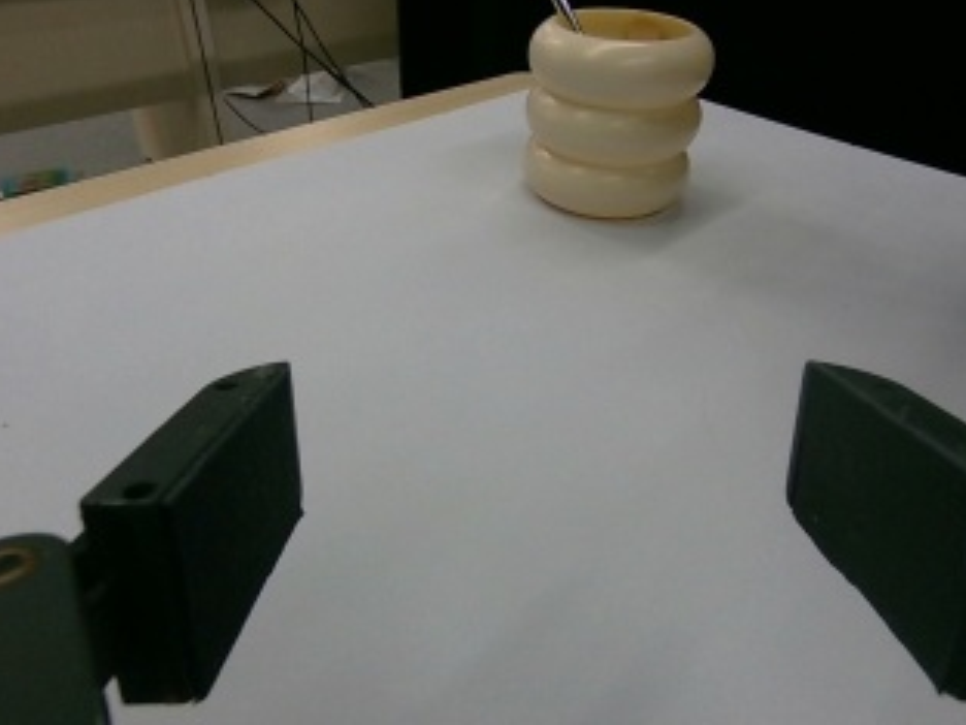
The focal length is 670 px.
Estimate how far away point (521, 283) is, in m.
0.346
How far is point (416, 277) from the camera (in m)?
0.347
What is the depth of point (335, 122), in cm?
57.9
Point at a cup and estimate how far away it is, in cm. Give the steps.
Location: (620, 113)
Endpoints: (527, 107), (700, 119)
Size in the image = √((700 − 527)² + (119 − 107)²) = 173 px
True size ≈ 9.7 cm
Distance = focal length × true size ÷ size in the image = 670 × 9.7 ÷ 173 = 37.6 cm
